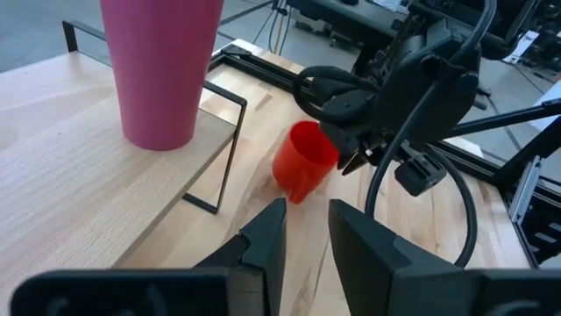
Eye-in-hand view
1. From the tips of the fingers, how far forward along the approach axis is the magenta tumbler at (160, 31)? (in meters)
Something like 0.084 meters.
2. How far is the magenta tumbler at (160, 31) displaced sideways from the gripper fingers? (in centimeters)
Just about 8.2 centimeters to the left.
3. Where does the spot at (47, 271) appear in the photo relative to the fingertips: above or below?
The spot at (47, 271) appears below the fingertips in the photo.
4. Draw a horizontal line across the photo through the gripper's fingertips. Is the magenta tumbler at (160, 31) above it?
Yes.
